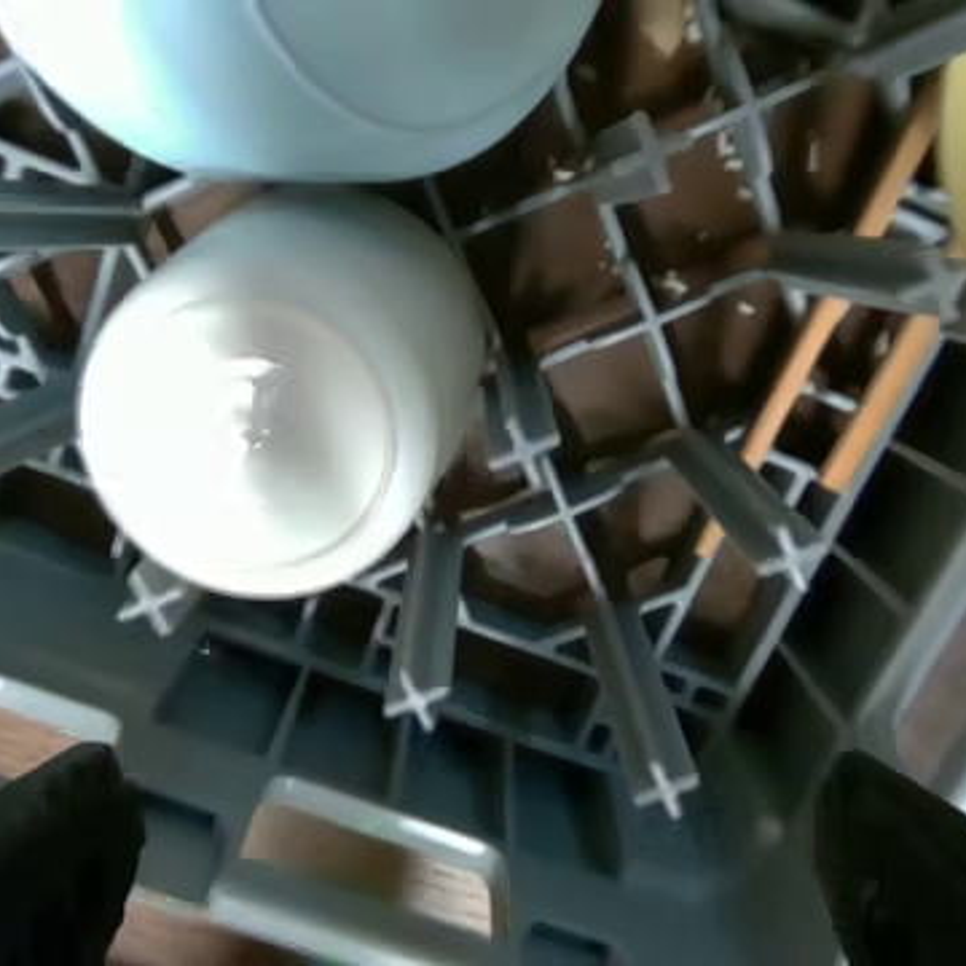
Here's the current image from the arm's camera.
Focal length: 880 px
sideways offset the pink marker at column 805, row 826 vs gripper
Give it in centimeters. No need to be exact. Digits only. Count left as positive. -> Pink marker not found.
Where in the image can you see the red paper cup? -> Can't see any red paper cup.
Find a cream cup and give the pixel. -> column 280, row 417
Can you see a light blue bowl? -> Yes.
